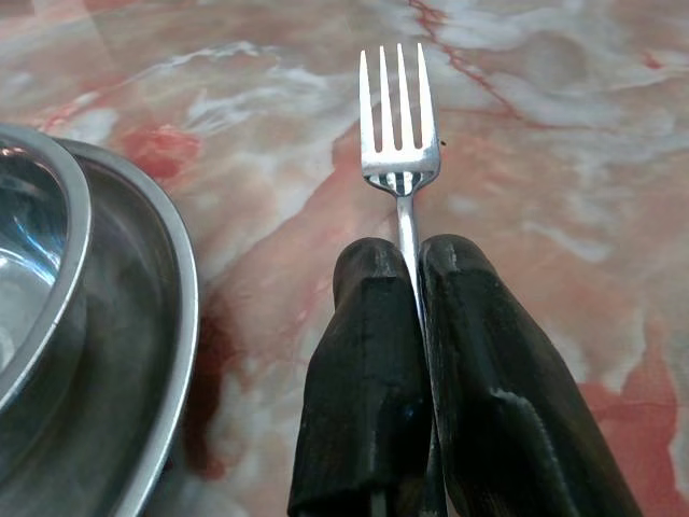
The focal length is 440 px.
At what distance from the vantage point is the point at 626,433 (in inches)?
4.43

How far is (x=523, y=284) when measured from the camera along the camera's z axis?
145 millimetres

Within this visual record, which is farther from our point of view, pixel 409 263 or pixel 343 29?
pixel 343 29

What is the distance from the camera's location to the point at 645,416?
0.115 metres

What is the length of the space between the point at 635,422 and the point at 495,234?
7.3 centimetres

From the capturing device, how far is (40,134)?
128 mm

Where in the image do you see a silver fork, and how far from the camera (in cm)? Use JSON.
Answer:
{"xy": [401, 166], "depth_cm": 13.1}

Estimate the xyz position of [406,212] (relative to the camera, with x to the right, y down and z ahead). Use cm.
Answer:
(1.9, -1.2, 12.6)

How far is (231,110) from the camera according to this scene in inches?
8.87

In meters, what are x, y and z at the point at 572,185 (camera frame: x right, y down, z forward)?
(0.094, -0.028, 0.174)

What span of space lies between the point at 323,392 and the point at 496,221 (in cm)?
12.5

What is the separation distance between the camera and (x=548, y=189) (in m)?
0.174

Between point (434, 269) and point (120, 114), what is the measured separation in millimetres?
221

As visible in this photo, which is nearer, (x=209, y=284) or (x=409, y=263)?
(x=409, y=263)

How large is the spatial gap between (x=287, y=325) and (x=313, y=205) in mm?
56

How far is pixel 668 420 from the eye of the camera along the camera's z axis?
114mm

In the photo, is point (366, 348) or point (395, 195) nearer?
point (366, 348)

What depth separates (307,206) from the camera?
0.175 metres
